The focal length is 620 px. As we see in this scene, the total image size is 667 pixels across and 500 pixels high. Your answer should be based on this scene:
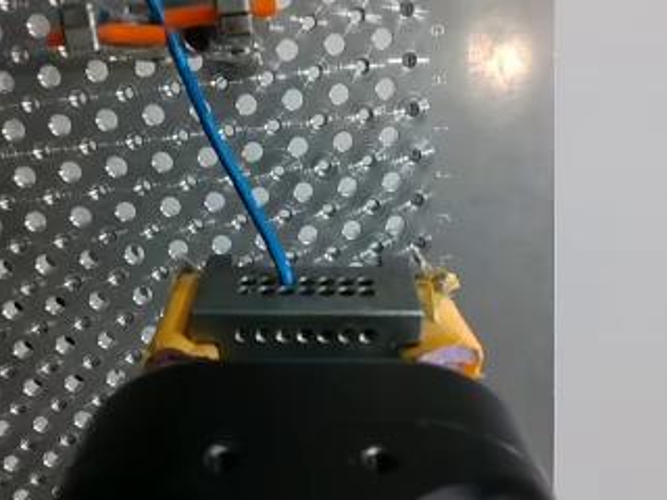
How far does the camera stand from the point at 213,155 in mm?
274

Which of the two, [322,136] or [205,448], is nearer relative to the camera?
[205,448]

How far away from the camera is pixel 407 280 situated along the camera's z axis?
0.410 ft

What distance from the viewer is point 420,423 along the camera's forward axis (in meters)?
0.078

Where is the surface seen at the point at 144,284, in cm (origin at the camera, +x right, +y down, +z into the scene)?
(-8.8, 1.6, 28.8)

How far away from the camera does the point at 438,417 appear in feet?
0.260

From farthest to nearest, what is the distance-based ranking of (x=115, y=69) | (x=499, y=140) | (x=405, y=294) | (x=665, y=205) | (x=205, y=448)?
(x=665, y=205) → (x=499, y=140) → (x=115, y=69) → (x=405, y=294) → (x=205, y=448)

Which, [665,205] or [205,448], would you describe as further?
[665,205]

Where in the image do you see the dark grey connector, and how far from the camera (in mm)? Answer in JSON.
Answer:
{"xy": [303, 303], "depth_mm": 119}

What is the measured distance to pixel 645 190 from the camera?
0.300 meters

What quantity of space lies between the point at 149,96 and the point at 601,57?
0.197 m

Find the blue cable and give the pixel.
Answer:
(219, 146)

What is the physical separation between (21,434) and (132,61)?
19.0 centimetres

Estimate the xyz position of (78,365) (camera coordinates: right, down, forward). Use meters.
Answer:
(-0.124, 0.056, 0.297)

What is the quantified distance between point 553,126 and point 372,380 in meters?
0.231

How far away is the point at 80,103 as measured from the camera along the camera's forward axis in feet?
0.868

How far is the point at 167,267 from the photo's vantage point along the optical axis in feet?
0.942

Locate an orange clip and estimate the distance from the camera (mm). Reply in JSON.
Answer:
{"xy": [146, 32], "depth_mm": 109}

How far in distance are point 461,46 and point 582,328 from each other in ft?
0.492

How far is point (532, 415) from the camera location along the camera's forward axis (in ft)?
1.057
